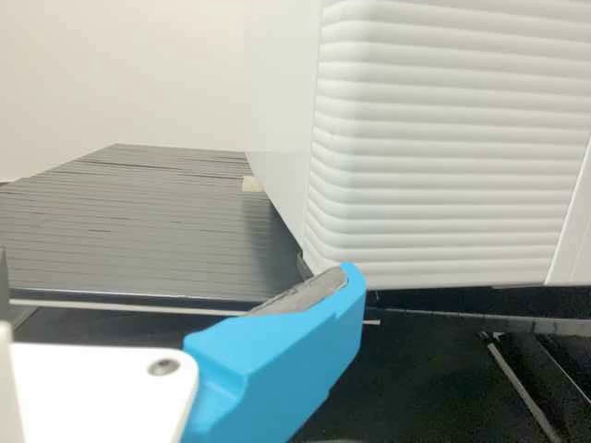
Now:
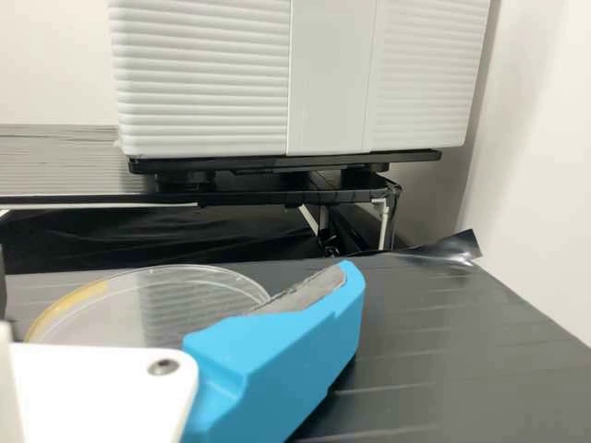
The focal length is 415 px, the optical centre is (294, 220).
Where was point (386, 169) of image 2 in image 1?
out of view
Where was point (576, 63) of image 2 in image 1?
out of view
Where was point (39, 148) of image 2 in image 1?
[162, 190]
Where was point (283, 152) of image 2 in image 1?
[541, 284]
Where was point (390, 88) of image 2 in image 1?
out of view
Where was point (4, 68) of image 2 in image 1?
[125, 87]
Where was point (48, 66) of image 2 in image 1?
[168, 88]
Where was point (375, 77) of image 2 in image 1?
out of view
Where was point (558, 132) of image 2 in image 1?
out of view
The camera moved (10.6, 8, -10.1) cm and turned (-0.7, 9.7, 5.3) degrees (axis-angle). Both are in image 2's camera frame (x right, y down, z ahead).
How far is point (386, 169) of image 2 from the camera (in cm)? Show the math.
Same point in image 1: out of view, so can't triangulate
Depth by eye ≈ 50.3 cm
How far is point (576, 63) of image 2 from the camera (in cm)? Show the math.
Same point in image 1: out of view, so can't triangulate
Depth by eye ≈ 31.2 cm
